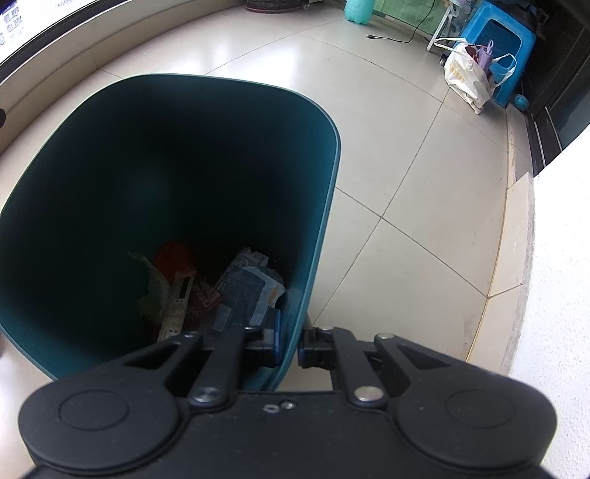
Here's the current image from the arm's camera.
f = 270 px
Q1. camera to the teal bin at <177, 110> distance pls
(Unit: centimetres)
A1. 20.5 cm

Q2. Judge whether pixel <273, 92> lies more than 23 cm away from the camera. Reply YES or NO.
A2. NO

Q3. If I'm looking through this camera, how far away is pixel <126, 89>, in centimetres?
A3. 17.4 cm

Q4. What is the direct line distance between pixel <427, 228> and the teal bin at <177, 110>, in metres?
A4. 0.482 m

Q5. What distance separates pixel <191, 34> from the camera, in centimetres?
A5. 76.2 cm

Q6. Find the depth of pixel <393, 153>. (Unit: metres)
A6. 0.575 m

